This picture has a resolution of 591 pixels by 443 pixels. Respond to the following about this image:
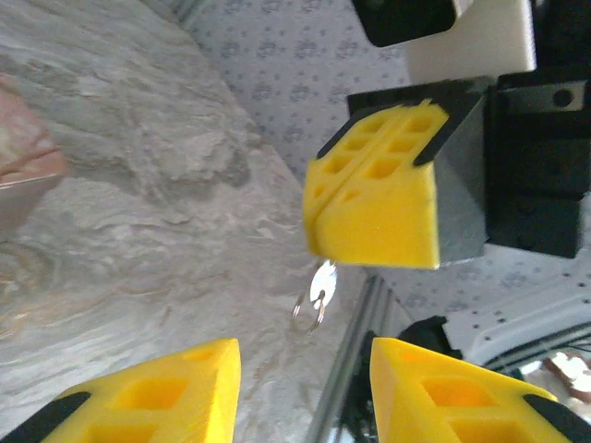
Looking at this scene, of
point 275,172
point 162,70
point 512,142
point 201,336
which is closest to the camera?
point 512,142

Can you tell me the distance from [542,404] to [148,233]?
1.226 ft

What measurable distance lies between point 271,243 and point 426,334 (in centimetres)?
25.0

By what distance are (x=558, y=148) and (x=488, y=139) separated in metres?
0.022

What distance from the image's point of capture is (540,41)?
0.552ft

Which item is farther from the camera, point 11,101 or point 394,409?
point 11,101

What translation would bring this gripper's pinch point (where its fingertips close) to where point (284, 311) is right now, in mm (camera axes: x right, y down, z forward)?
(-21, 84, 390)

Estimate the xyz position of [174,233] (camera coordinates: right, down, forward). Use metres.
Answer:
(-0.141, 0.013, 0.404)

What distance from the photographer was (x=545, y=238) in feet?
0.441

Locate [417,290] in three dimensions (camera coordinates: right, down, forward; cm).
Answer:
(26.3, 15.2, 80.8)

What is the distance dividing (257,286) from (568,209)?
381mm

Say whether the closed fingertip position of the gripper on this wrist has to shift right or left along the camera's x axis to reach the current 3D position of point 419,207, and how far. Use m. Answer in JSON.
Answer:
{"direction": "right", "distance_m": 0.034}

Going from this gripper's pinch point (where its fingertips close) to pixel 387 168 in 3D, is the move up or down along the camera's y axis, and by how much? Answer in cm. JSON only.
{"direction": "up", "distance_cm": 5.2}

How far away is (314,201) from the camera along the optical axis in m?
0.116

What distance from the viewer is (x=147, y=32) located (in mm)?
610

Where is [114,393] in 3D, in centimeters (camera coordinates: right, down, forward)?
(-3.3, 3.1, 6.4)

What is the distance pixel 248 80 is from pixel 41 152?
630mm

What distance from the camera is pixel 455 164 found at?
0.112 metres

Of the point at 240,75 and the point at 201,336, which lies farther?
the point at 240,75

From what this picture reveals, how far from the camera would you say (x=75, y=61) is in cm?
43.3

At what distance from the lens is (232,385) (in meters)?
0.086

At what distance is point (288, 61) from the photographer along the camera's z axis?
759 millimetres

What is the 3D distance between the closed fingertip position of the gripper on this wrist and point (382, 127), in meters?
0.084

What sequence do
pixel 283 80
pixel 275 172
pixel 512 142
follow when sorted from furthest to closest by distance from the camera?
pixel 283 80, pixel 275 172, pixel 512 142

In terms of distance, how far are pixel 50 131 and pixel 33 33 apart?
0.147 meters

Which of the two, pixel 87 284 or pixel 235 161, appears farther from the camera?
pixel 235 161

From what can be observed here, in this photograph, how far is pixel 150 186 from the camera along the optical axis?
416 millimetres
